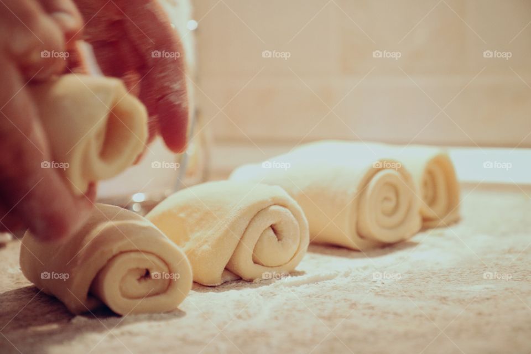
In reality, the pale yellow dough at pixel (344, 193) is 5.1cm wide.
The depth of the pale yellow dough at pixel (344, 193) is 44.0cm.
